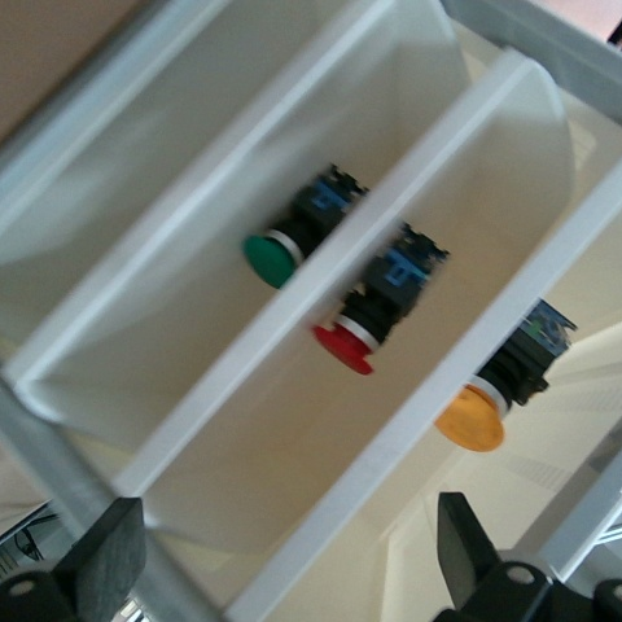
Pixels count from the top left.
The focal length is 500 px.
Input: In the camera image, the orange-capped button at (487, 401) is present on which side of the red button at (362, 329): right or left?
Output: right
Input: Suppose the green button at (285, 246) is rotated so it points at the orange-capped button at (487, 401). Does it then point right or left in the camera's view?
Output: right
